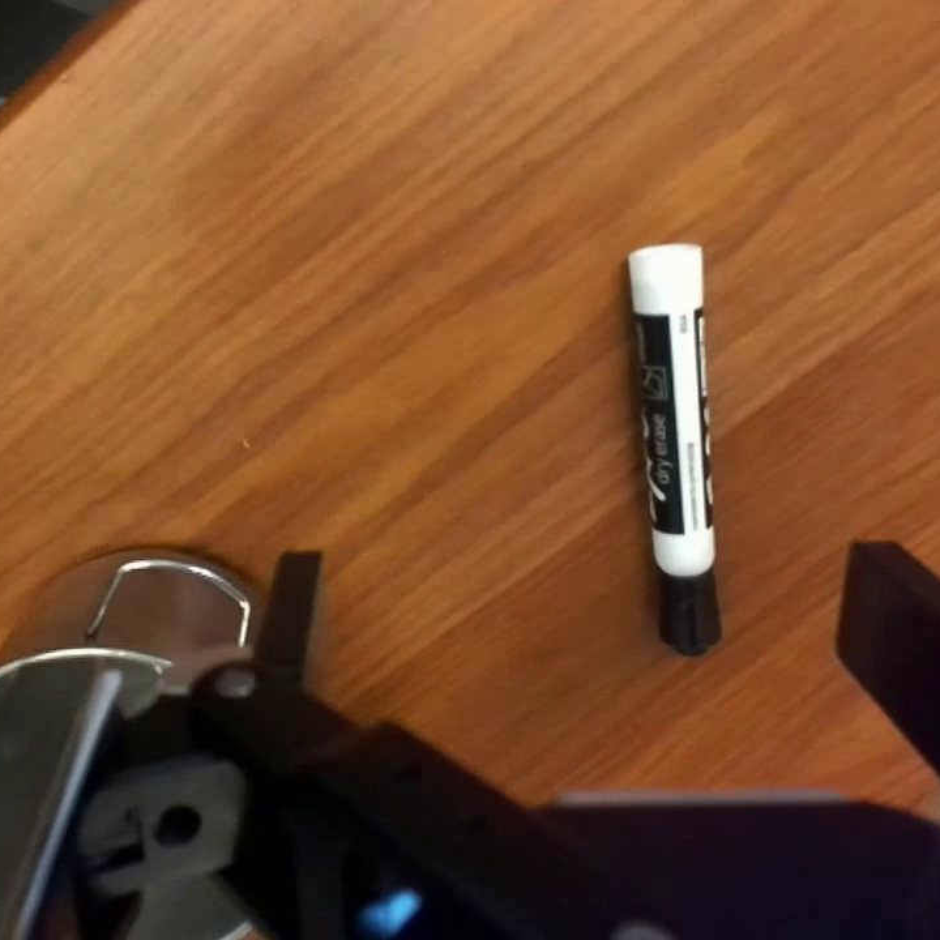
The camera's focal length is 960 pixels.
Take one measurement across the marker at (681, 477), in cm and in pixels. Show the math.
True size: about 12.1 cm
Edge pixels: (664, 246), (695, 655)
Apparent size = sqrt((695 - 664)^2 + (655 - 246)^2) = 410 px
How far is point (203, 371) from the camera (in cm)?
27.1
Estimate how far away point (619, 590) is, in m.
0.298
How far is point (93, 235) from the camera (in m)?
0.258
